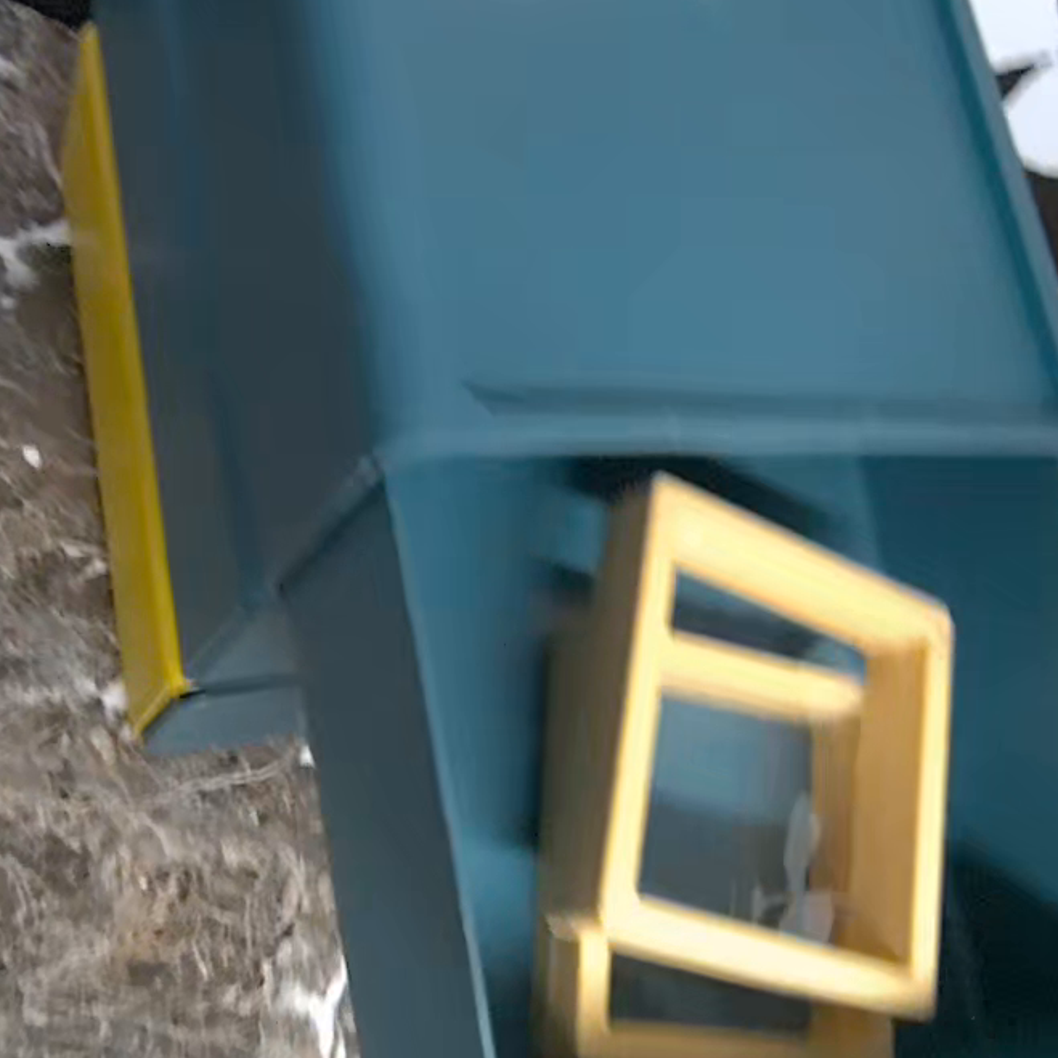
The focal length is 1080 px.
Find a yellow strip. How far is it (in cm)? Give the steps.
Position in the image: (148, 647)
Opposite edges: (74, 90), (160, 715)
Size in the image = sqrt((160 - 74)^2 + (715 - 90)^2) = 631 px
Real size: about 20.0 cm
Distance = focal length * real size / size in the image = 1080 * 20.0 / 631 = 34.2 cm
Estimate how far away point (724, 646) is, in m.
0.262
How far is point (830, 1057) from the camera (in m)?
0.248
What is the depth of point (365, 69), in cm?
18.1
